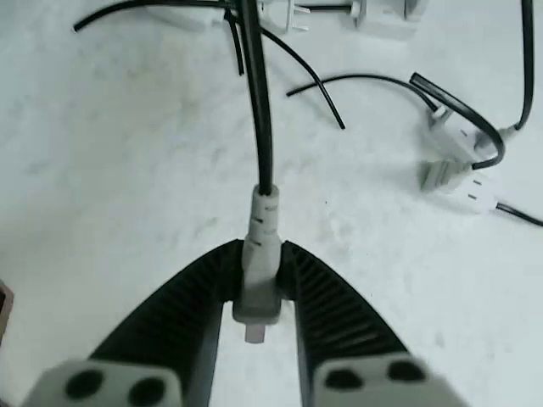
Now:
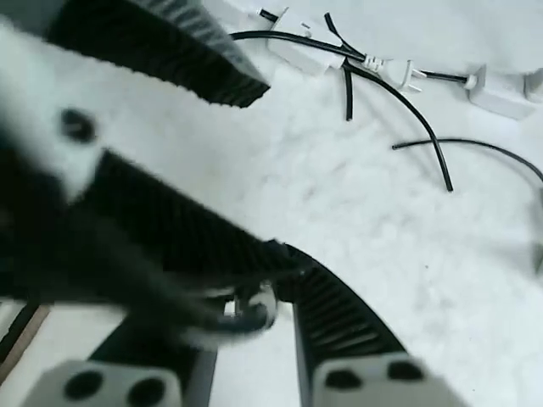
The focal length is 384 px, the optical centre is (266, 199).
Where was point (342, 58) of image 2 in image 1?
[221, 10]
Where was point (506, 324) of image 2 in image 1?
[398, 236]
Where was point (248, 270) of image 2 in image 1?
moved
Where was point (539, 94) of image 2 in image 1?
[416, 13]
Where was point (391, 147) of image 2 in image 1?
[285, 94]
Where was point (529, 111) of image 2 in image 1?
[411, 32]
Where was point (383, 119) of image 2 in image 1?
[275, 68]
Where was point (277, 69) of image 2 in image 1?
[164, 33]
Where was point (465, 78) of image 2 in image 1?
[349, 6]
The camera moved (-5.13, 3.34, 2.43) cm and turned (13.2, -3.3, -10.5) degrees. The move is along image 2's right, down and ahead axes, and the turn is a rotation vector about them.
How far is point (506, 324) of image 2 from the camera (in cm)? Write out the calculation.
In image 1: (398, 236)
Lens distortion: small
Corrected for the turn = (398, 236) rotated by (-13.2, 3.3, 10.5) degrees = (414, 359)
Shift in x = 414 - 506 = -92 px
Pixels from centre = 414 - 266 = 148 px
Depth = (focal length * move right - pixels from centre * move ahead) / shift = (384 * (-5.13) - 148 * 2.43) / (-92) = (-1969.92 - 359.64) / (-92) = -2329.56 / (-92) = 25.3 cm
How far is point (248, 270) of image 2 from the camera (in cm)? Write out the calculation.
In image 1: it moved, so can't triangulate
Depth ≈ 9.4 cm
